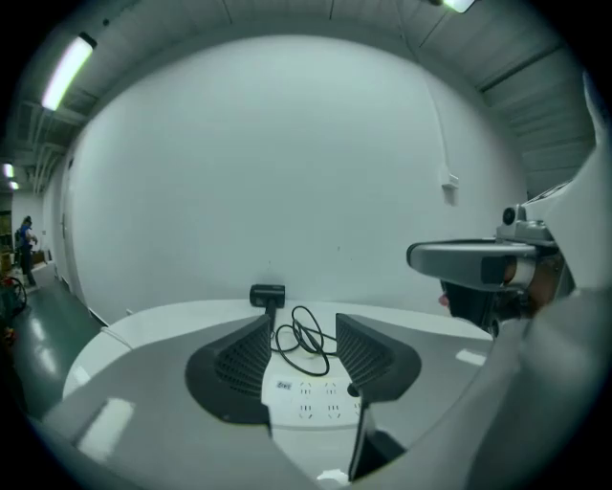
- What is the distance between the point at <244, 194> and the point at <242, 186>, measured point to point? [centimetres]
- 3.3 centimetres
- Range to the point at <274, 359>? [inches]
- 10.4 inches
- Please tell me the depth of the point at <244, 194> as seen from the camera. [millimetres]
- 473 millimetres
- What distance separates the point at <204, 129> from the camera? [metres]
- 0.425 metres
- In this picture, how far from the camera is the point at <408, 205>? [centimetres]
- 50.0 centimetres
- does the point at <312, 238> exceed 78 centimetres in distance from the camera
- Nope
